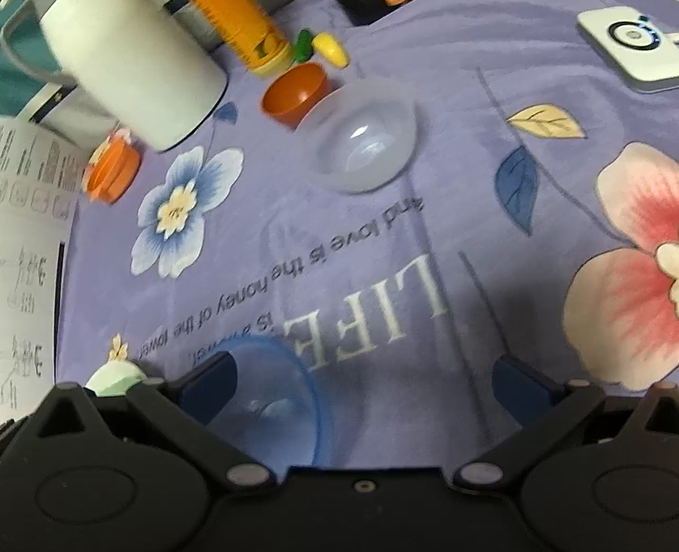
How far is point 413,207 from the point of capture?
0.25 m

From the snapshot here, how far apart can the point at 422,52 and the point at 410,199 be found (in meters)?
0.16

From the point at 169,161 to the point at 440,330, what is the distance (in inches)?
15.83

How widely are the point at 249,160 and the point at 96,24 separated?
9.80 inches

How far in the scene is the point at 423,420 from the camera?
7.54 inches

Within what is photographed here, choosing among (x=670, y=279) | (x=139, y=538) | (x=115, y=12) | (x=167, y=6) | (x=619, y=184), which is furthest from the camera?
(x=167, y=6)

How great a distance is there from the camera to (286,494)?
54 mm

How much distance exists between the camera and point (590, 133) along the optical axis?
200 mm

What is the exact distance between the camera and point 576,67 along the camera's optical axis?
22.1cm

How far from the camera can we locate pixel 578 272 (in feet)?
0.58

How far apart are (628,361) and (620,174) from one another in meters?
0.11

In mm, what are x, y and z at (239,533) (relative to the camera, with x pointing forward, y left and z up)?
(45, 14, -35)

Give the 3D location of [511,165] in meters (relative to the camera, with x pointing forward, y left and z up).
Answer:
(0.221, -0.105, 0.068)

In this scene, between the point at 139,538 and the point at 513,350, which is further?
the point at 513,350

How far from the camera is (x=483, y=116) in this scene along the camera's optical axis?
0.25 m

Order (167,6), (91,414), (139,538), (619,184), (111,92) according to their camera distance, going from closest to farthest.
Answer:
1. (139,538)
2. (91,414)
3. (619,184)
4. (111,92)
5. (167,6)

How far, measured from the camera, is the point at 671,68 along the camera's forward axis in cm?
16.8

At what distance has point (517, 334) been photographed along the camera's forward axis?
0.605 ft

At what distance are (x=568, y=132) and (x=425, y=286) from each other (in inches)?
5.35

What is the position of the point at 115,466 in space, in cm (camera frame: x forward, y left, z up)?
(5.3, 3.8, -3.2)

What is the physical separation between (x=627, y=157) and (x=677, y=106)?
0.07 metres

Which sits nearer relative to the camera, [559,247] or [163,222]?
[559,247]

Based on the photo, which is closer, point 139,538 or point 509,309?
point 139,538
